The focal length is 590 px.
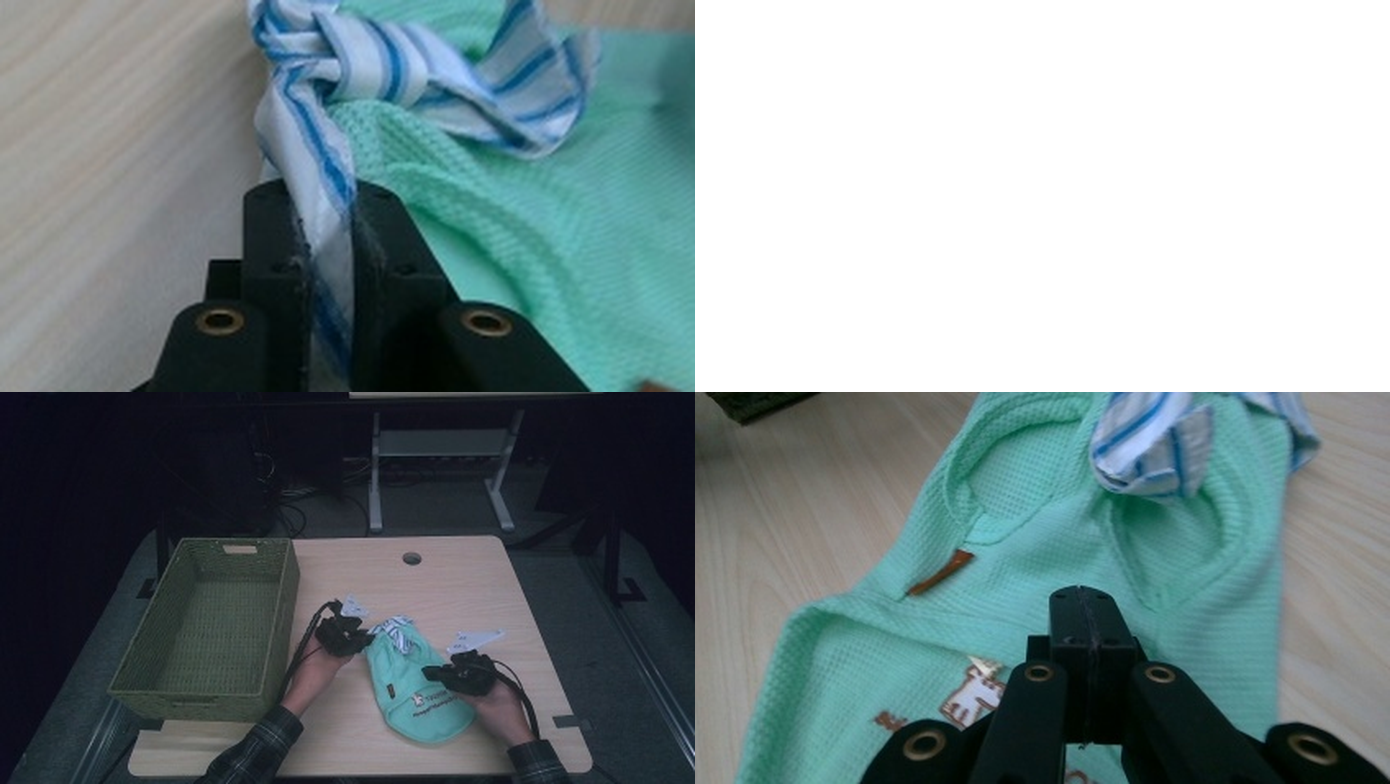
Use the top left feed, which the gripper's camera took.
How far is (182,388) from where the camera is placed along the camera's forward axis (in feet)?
0.195

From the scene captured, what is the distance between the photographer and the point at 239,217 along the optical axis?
17.0cm

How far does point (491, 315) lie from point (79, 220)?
0.420 ft

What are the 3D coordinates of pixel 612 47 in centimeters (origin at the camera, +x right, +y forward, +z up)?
(9.2, 21.9, 5.2)

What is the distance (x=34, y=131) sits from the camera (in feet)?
0.566

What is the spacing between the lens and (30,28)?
0.191 meters

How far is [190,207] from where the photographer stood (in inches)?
6.65

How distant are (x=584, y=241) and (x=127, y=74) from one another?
14.9 cm

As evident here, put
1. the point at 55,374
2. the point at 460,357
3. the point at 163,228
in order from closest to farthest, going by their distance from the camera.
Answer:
1. the point at 460,357
2. the point at 55,374
3. the point at 163,228

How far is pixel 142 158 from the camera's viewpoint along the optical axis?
174 millimetres

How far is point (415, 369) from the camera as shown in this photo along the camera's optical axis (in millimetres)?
80

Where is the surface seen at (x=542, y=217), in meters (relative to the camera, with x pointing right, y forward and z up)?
(0.052, 0.169, -0.006)

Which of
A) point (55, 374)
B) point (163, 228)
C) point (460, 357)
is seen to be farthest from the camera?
point (163, 228)

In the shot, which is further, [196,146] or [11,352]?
[196,146]

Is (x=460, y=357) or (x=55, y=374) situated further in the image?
(x=55, y=374)

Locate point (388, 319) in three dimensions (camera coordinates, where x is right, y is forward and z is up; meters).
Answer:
(0.005, 0.079, -0.016)

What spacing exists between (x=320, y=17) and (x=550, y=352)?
0.112 m

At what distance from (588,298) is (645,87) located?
87 mm

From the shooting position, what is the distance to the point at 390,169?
0.512 feet

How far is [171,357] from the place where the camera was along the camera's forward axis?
64mm

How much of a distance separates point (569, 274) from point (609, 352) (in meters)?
0.021
